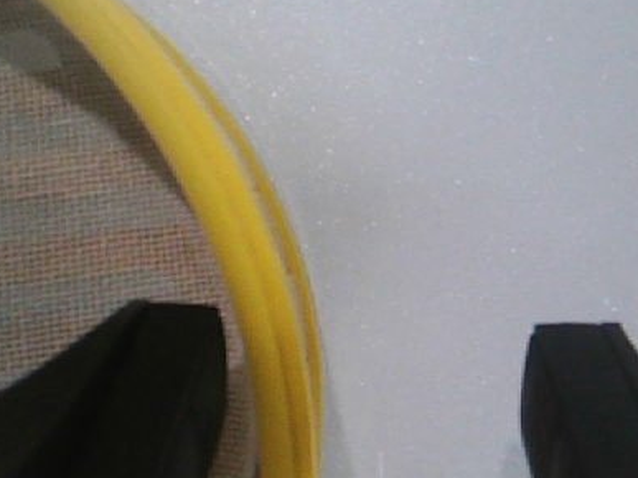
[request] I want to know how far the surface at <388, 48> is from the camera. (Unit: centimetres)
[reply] Around 18.0 centimetres
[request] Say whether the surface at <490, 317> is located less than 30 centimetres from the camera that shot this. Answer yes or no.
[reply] Yes
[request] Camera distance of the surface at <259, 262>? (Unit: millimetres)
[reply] Around 126 millimetres
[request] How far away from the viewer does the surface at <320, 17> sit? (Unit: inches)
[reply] Around 7.1 inches
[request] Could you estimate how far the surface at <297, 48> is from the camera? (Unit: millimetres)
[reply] Around 180 millimetres
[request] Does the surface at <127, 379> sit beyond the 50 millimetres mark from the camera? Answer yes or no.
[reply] Yes
